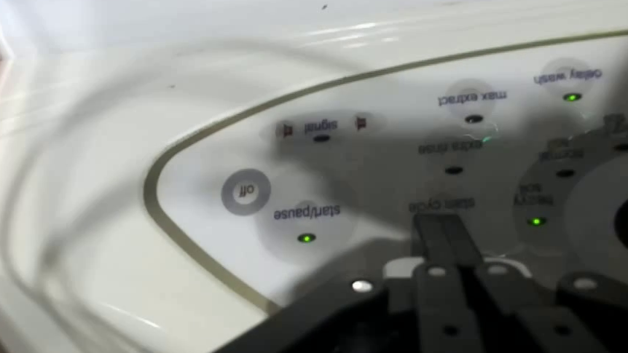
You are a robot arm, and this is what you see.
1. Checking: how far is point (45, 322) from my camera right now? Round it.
That's 22 cm.
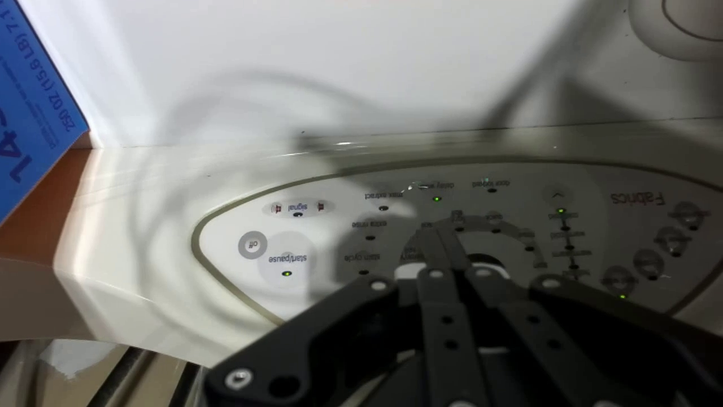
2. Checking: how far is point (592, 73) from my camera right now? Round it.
That's 27 cm.
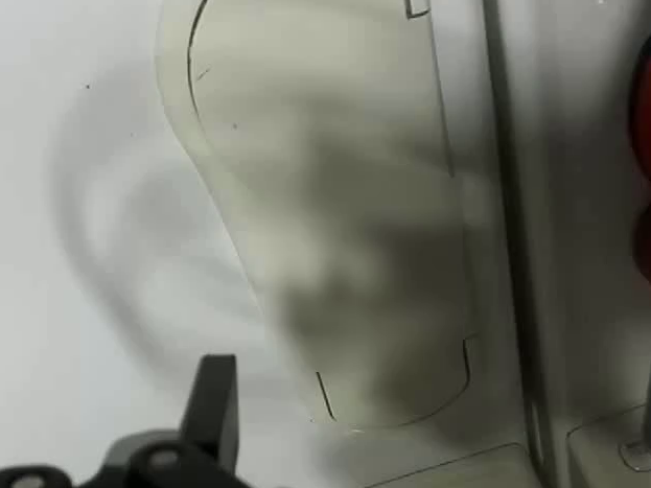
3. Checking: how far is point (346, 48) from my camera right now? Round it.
That's 37 cm.
